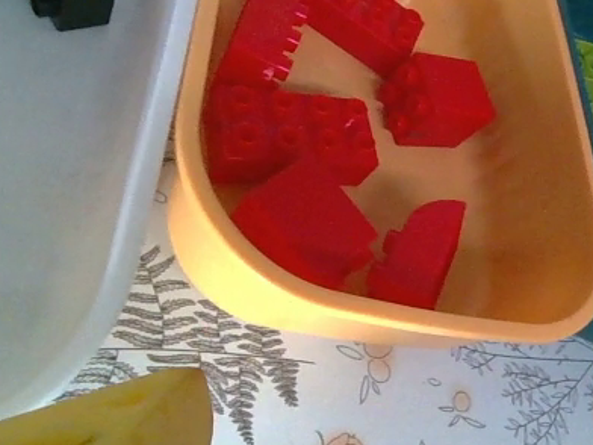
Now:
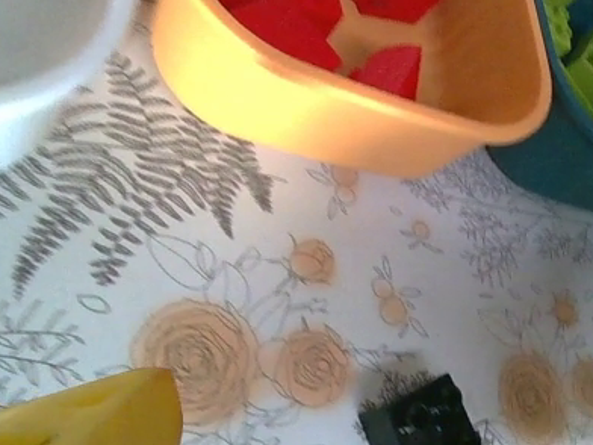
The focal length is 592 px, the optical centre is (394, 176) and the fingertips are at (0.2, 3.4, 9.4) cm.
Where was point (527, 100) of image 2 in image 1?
[583, 280]
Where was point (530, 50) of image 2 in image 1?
[587, 207]
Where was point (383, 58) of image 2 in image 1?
[421, 221]
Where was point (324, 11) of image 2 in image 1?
[357, 162]
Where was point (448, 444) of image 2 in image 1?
out of view
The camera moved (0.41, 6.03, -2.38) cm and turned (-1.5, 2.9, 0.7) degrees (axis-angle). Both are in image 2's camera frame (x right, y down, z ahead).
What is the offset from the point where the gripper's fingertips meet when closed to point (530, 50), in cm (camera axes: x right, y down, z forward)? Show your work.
In image 1: (587, 207)
Lens distortion: small
Without the rotation = (587, 207) rotated by (1.5, -2.9, -0.7) degrees = (554, 189)
Parallax in y = 189 - 50 = 139 px
Pixels from centre = 189 - 176 = 13 px
Depth = (focal length × move down - pixels from centre × move ahead) / parallax = (592 × 6.03 - 13 × (-2.38)) / 139 = (3569.76 - (-30.94)) / 139 = 3600.7 / 139 = 25.9 cm
Right of the camera = (x - centre x) × depth / focal length = (530 - 394) × 25.9 / 592 = 5.9 cm
Down from the camera = (y - centre y) × depth / focal length = (50 - 176) × 25.9 / 592 = -5.5 cm
Offset = (right, down, depth) - fingertips = (5.9, -5.5, 25.9) - (0.2, 3.4, 9.4) = (5.7, -8.9, 16.5) cm
Would closing now pinch that exact spot? no
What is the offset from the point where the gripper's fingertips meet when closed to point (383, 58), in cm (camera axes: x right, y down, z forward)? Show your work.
In image 1: (421, 221)
Lens distortion: small
Without the rotation = (421, 221) rotated by (1.5, -2.9, -0.7) degrees = (391, 205)
Parallax in y = 205 - 58 = 147 px
Pixels from centre = 205 - 176 = 29 px
Depth = (focal length × move down - pixels from centre × move ahead) / parallax = (592 × 6.03 - 29 × (-2.38)) / 147 = (3569.76 - (-69.02)) / 147 = 3638.78 / 147 = 24.8 cm
Right of the camera = (x - centre x) × depth / focal length = (383 - 394) × 24.8 / 592 = -0.5 cm
Down from the camera = (y - centre y) × depth / focal length = (58 - 176) × 24.8 / 592 = -4.9 cm
Offset = (right, down, depth) - fingertips = (-0.5, -4.9, 24.8) - (0.2, 3.4, 9.4) = (-0.7, -8.3, 15.4) cm
Would closing now pinch that exact spot? no
